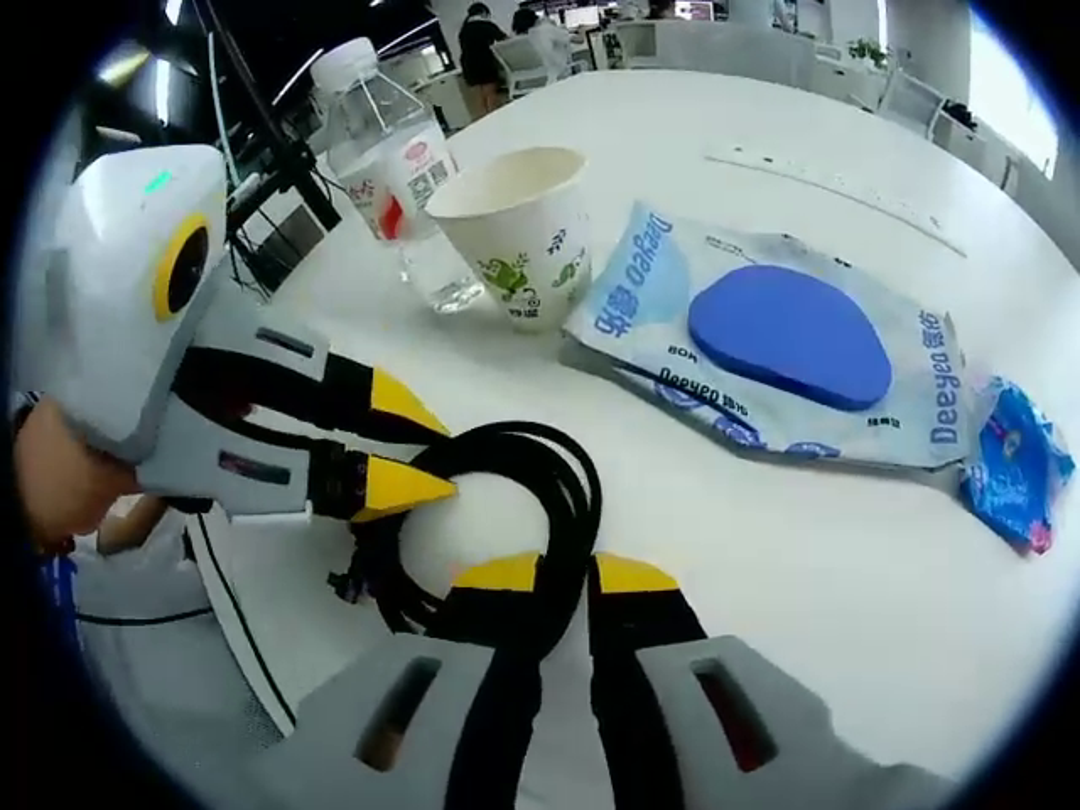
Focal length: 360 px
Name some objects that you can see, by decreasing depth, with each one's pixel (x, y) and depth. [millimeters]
white paper cup: [518, 220]; 124 mm
clear plastic bottle: [388, 152]; 123 mm

